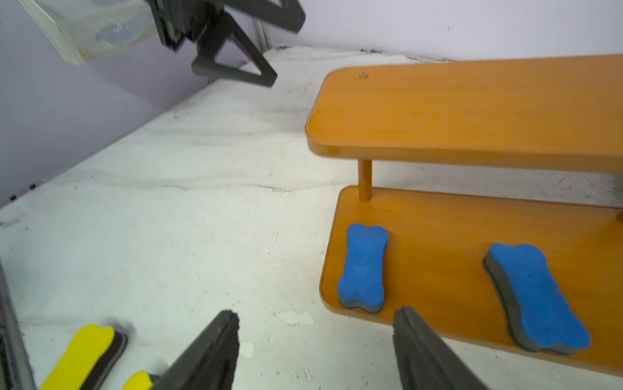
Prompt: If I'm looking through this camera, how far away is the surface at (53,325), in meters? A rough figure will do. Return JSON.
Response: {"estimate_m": 0.26}

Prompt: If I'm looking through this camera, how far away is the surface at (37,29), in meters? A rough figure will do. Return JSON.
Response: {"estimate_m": 0.41}

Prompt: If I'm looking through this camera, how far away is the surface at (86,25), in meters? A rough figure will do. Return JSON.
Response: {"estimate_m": 0.38}

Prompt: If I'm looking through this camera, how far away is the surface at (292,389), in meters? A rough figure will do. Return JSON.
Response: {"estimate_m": 0.19}

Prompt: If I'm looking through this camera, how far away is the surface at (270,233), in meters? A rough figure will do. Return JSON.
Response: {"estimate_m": 0.28}

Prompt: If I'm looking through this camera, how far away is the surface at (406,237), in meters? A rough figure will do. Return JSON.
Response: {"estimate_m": 0.24}

